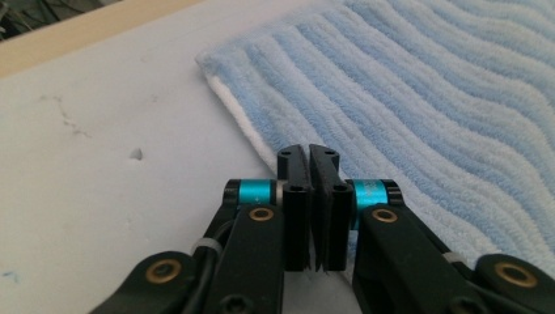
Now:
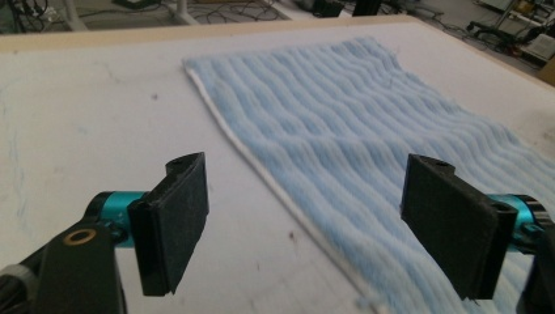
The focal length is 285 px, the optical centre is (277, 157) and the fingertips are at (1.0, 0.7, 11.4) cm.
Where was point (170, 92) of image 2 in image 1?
[171, 139]
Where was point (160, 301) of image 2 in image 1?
out of view
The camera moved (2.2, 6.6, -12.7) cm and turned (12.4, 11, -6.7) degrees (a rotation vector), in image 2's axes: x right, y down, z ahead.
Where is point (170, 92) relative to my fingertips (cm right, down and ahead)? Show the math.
Match in image 1: (171, 139)
Lens distortion: small
Corrected for the turn = (171, 139) rotated by (-12.4, -11, 6.7) degrees = (102, 185)
Disparity in y = 185 - 92 = 93 px
Pixels from centre = 185 - 157 = 28 px
Depth = (focal length · move down - pixels from centre · move ahead) / disparity = (285 · 6.6 - 28 · (-12.7)) / 93 = (1881 - (-355.6)) / 93 = 2236.6 / 93 = 24.0 cm
Right of the camera = (x - centre x) · depth / focal length = (170 - 277) · 24.0 / 285 = -9.0 cm
Down from the camera = (y - centre y) · depth / focal length = (92 - 157) · 24.0 / 285 = -5.5 cm
Offset = (right, down, depth) - fingertips = (-9.0, -5.5, 24.0) - (1.0, 0.7, 11.4) = (-10.0, -6.2, 12.6) cm
If I closed now, would that point be between the fingertips? no
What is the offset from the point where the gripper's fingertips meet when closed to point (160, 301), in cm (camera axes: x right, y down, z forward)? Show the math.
Match in image 1: out of view, so can't triangulate
Depth ≈ 12.7 cm
Right of the camera = (x - centre x) · depth / focal length = (160 - 277) · 12.7 / 285 = -5.2 cm
Down from the camera = (y - centre y) · depth / focal length = (301 - 157) · 12.7 / 285 = 6.4 cm
Offset = (right, down, depth) - fingertips = (-5.2, 6.4, 12.7) - (1.0, 0.7, 11.4) = (-6.2, 5.7, 1.3) cm
If I closed now, would that point be between the fingertips? no
